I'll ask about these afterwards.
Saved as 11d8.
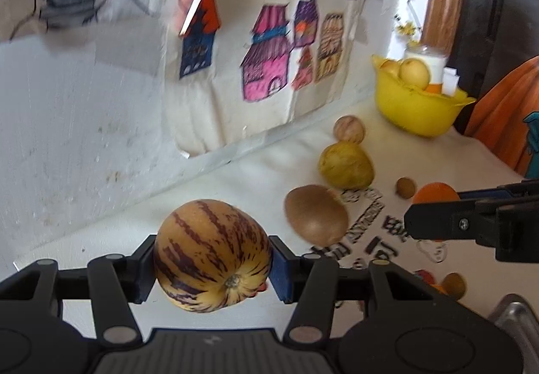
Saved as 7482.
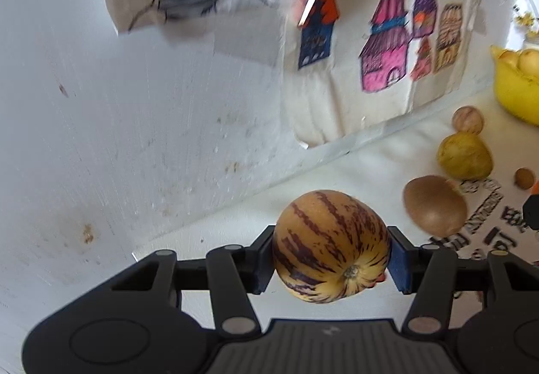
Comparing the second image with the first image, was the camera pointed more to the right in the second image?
no

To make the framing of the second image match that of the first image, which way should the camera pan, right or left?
right

